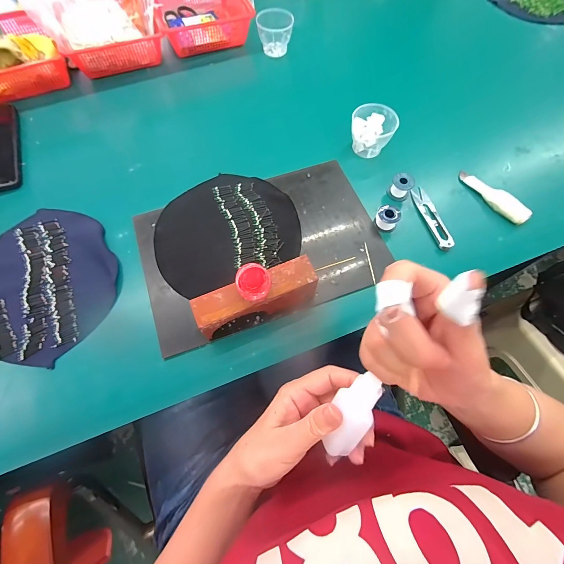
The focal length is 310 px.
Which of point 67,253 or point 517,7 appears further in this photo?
point 517,7

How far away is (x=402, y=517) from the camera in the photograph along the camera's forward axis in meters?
0.208

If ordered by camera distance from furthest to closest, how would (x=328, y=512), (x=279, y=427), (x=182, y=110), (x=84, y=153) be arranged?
(x=182, y=110), (x=84, y=153), (x=279, y=427), (x=328, y=512)

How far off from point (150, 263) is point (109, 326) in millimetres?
88

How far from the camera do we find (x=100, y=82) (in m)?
0.552

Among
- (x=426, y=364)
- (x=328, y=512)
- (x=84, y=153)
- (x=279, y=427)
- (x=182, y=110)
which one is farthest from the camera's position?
(x=182, y=110)

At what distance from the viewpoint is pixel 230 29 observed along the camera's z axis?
0.572 metres

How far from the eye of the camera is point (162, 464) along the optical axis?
1.438 ft

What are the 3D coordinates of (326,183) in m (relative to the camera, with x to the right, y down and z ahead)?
(0.064, -0.140, 0.436)

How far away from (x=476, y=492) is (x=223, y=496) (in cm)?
19.7

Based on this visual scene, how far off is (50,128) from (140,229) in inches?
11.53

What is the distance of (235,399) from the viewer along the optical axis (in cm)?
48.8

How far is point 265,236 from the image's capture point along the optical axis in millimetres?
399

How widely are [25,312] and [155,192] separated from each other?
34.0 cm

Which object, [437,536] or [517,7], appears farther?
[517,7]

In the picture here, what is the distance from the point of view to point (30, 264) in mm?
387

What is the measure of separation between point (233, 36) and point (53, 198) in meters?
0.430

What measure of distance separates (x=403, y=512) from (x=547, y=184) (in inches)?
18.95

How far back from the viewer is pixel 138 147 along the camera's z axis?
0.599m

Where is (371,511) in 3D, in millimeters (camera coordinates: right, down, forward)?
(64, 163, 219)

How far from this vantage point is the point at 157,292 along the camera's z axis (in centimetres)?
36.8

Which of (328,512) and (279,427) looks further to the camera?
(279,427)

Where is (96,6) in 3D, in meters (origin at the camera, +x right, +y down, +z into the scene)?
(-0.305, -0.453, 0.504)
